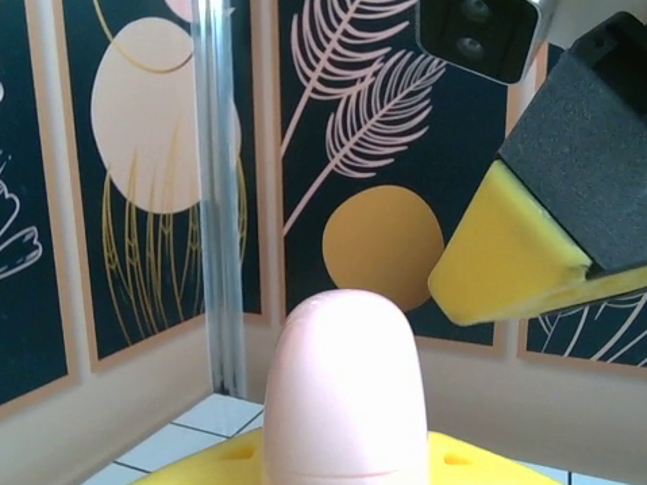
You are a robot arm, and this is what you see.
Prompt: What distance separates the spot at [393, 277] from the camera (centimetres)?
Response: Roughly 73.1 cm from the viewpoint.

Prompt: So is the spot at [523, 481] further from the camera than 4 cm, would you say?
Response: Yes

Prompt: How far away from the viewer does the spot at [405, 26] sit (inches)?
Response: I'd estimate 26.3 in.

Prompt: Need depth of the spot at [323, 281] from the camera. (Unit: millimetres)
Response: The camera is 778 mm from the spot at [323, 281].

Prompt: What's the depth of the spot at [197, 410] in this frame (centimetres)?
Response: Roughly 74.9 cm from the viewpoint.

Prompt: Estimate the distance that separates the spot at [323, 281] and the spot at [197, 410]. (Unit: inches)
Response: Estimated: 10.0 in.

